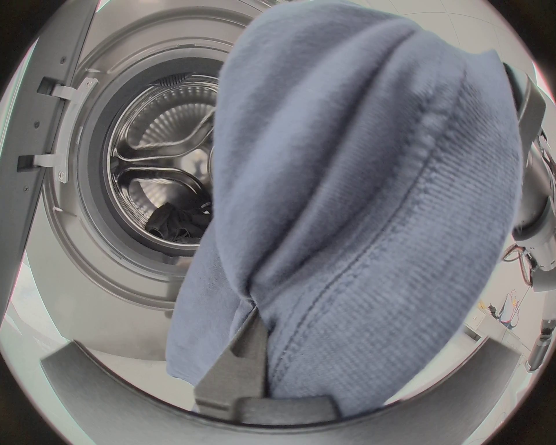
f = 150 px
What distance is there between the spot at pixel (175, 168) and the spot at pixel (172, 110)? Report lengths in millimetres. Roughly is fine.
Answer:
Just about 166 millimeters.
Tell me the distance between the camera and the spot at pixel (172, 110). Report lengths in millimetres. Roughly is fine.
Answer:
Roughly 300 millimeters.
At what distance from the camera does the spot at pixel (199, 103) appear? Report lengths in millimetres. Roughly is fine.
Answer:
327 millimeters or so.
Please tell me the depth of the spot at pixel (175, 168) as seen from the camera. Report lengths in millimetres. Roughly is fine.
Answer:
Its depth is about 356 millimeters.
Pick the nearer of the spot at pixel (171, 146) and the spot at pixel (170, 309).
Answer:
Going with the spot at pixel (170, 309).
